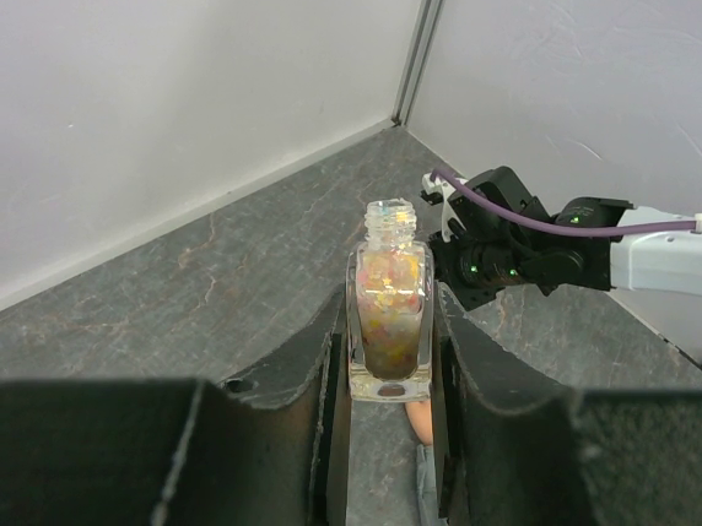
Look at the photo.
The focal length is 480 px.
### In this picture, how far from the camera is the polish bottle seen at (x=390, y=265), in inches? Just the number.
4.5

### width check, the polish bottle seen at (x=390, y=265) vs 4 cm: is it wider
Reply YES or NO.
NO

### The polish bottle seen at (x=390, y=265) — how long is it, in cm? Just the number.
4.9

